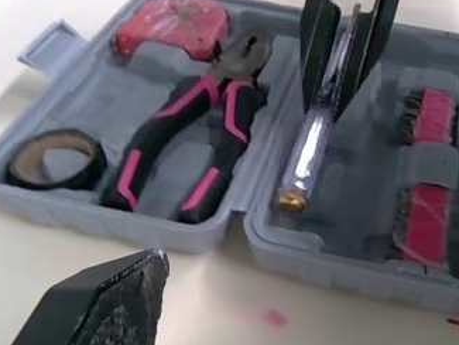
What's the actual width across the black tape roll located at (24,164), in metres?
About 0.045 metres

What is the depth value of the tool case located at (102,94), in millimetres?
About 305 millimetres

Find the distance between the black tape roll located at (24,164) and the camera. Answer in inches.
About 10.2 inches

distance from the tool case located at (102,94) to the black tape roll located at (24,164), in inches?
About 2.6 inches

